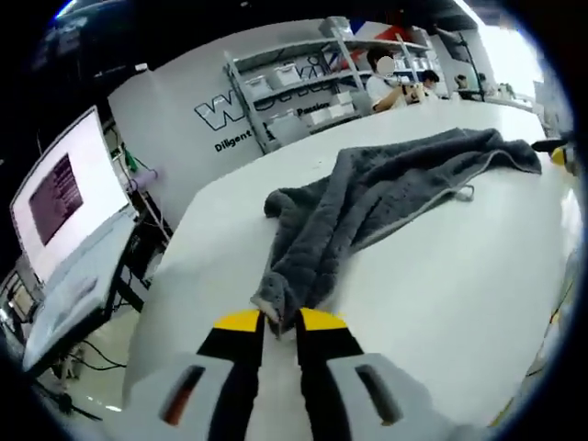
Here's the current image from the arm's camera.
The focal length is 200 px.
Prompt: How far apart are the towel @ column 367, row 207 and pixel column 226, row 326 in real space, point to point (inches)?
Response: approx. 7.9 inches

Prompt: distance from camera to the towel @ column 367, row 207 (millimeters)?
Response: approx. 222 millimeters

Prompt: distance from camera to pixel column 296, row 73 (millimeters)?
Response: approx. 1712 millimeters

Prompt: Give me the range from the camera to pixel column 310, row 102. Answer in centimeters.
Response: approx. 251.0 centimeters

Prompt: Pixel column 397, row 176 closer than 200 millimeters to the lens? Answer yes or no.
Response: no

